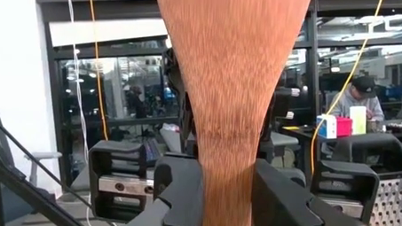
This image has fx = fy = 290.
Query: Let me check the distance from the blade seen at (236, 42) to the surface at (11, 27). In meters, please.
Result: I get 3.71 m.
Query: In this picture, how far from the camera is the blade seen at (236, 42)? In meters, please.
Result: 0.10 m from the camera.
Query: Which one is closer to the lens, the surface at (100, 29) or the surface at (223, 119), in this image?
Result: The closer one is the surface at (223, 119).
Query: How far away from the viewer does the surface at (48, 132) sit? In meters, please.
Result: Approximately 3.31 m.
